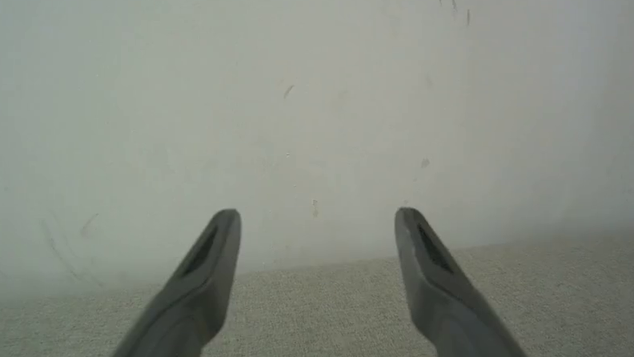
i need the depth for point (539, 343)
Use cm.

21.9cm

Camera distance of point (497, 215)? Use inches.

20.5in

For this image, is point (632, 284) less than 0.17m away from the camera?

No

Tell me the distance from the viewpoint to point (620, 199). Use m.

0.540m

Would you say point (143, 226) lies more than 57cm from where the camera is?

No

